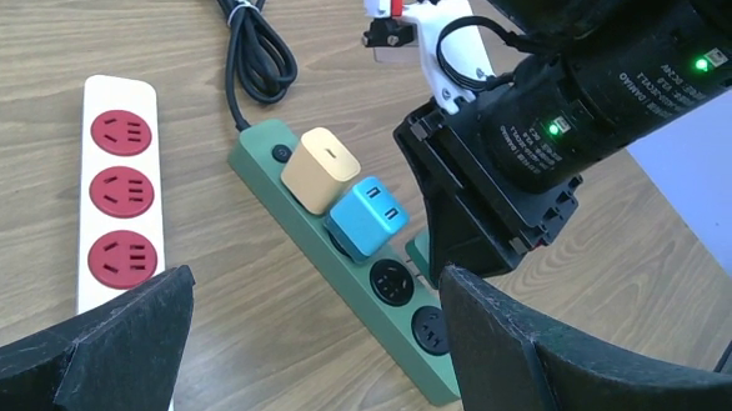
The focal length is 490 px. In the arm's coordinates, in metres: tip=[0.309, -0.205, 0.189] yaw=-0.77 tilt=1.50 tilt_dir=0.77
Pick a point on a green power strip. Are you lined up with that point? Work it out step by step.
Green power strip: pixel (252, 161)
Spot straight below the gripper: (201, 409)
Error right in the picture ≈ 0.007 m
Error up in the picture ≈ 0.167 m
Picture right, in the arm's axes = (cos(yaw), sin(yaw)) = (cos(-0.77), sin(-0.77)) = (0.718, -0.696)
Picture up, in the arm's axes = (-sin(yaw), cos(yaw)) = (0.696, 0.718)
Move = error right × picture right + error up × picture up = 0.007 × (0.718, -0.696) + 0.167 × (0.696, 0.718) = (0.121, 0.115) m
Goal = tip + move = (0.309, -0.205) + (0.121, 0.115) = (0.430, -0.090) m
Distance to move = √(0.121² + 0.115²) = 0.167 m
Lined up (within 0.02 m)? 0.167 ≥ 0.02, so no
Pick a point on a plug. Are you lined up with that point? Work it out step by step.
Plug: pixel (366, 217)
Spot straight below the gripper: (201, 409)
Error right in the picture ≈ 0.074 m
Error up in the picture ≈ 0.108 m
Picture right, in the arm's axes = (cos(yaw), sin(yaw)) = (cos(-0.77), sin(-0.77)) = (0.718, -0.696)
Picture up, in the arm's axes = (-sin(yaw), cos(yaw)) = (0.696, 0.718)
Move = error right × picture right + error up × picture up = 0.074 × (0.718, -0.696) + 0.108 × (0.696, 0.718) = (0.128, 0.026) m
Goal = tip + move = (0.309, -0.205) + (0.128, 0.026) = (0.437, -0.179) m
Distance to move = √(0.128² + 0.026²) = 0.131 m
Lined up (within 0.02 m)? 0.131 ≥ 0.02, so no
